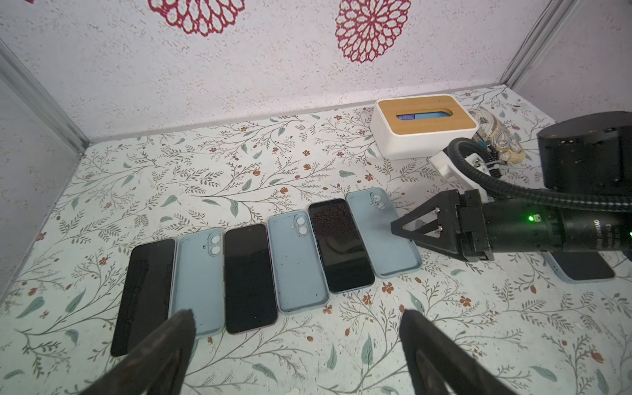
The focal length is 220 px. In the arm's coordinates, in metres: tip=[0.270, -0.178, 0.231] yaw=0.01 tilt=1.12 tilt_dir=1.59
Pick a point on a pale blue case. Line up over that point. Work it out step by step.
Pale blue case: at (393, 254)
Going straight down, the gripper lands at: (303, 357)
Error right in the image ≈ 0.142 m
Error up in the image ≈ 0.125 m
Image right, in the arm's axes = (cos(yaw), sin(yaw)) = (cos(0.01), sin(0.01)) = (1.000, 0.010)
Image up, in the arm's axes = (-sin(yaw), cos(yaw)) = (-0.010, 1.000)
Move = error right × image right + error up × image up = 0.142 × (1.000, 0.010) + 0.125 × (-0.010, 1.000) = (0.141, 0.126) m
New position = tip + move = (0.270, -0.178) + (0.141, 0.126) = (0.411, -0.052) m
Distance to move = √(0.141² + 0.126²) = 0.189 m
Already lined up (within 0.02 m)? 0.189 ≥ 0.02, so no
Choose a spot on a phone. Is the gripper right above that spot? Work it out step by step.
Phone: at (339, 242)
Going straight down, the gripper lands at: (303, 357)
Error right in the image ≈ 0.058 m
Error up in the image ≈ 0.143 m
Image right, in the arm's axes = (cos(yaw), sin(yaw)) = (cos(0.01), sin(0.01)) = (1.000, 0.010)
Image up, in the arm's axes = (-sin(yaw), cos(yaw)) = (-0.010, 1.000)
Move = error right × image right + error up × image up = 0.058 × (1.000, 0.010) + 0.143 × (-0.010, 1.000) = (0.057, 0.144) m
New position = tip + move = (0.270, -0.178) + (0.057, 0.144) = (0.327, -0.034) m
Distance to move = √(0.057² + 0.144²) = 0.155 m
Lined up (within 0.02 m)? 0.155 ≥ 0.02, so no
